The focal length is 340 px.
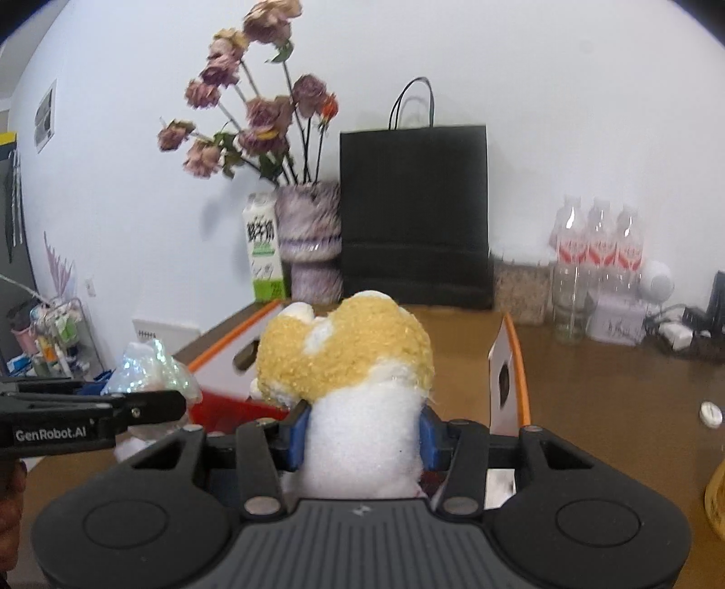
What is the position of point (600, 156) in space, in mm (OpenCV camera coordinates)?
(433, -310, 443)

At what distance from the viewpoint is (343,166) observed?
1.733 ft

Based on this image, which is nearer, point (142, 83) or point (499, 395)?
point (499, 395)

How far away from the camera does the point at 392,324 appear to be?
132 mm

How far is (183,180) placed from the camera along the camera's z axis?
78.1 centimetres

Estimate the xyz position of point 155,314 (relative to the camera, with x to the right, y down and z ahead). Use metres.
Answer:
(-0.754, -0.046, 1.053)

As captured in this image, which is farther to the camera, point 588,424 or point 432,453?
point 588,424

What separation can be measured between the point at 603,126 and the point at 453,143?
31.4 centimetres

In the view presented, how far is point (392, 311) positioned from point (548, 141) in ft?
1.862

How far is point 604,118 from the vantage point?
15.92 inches

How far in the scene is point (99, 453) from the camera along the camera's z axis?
0.286 metres

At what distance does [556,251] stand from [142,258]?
3.908ft

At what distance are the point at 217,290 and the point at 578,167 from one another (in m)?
0.926

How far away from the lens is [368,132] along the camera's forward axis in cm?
49.4

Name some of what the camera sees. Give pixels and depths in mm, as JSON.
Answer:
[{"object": "yellow-and-white plush toy", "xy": [349, 363], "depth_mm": 125}]

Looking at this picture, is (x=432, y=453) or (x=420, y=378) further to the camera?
(x=420, y=378)

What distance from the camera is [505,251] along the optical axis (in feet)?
1.609

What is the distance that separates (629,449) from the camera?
0.251m
